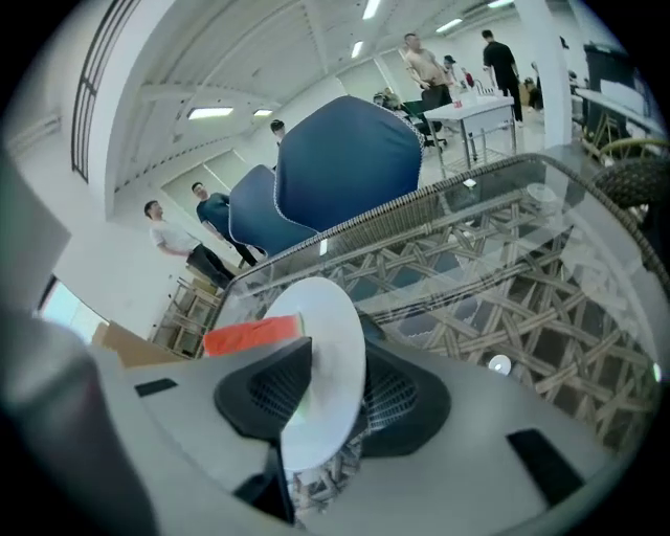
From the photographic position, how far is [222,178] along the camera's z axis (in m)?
3.572

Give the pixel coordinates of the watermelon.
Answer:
(251, 335)

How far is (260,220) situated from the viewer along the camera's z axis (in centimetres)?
70.5

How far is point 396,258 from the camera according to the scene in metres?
0.157

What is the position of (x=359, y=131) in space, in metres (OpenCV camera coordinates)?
(0.065, -0.345, 0.335)

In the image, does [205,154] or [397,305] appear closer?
[397,305]

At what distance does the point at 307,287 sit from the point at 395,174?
405 mm

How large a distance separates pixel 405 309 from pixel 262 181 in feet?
2.381

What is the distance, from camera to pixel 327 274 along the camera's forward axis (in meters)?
0.199

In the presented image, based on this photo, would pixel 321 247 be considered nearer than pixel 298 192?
Yes

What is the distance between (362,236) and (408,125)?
1.167ft

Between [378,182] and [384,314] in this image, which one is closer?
[384,314]

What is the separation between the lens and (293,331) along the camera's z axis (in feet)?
0.353

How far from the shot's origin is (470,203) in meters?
0.132

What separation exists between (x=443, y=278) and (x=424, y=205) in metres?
0.096

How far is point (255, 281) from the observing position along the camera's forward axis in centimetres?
29.0

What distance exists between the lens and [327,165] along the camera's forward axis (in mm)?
404

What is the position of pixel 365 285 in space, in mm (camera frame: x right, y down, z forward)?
(33, 22, 160)
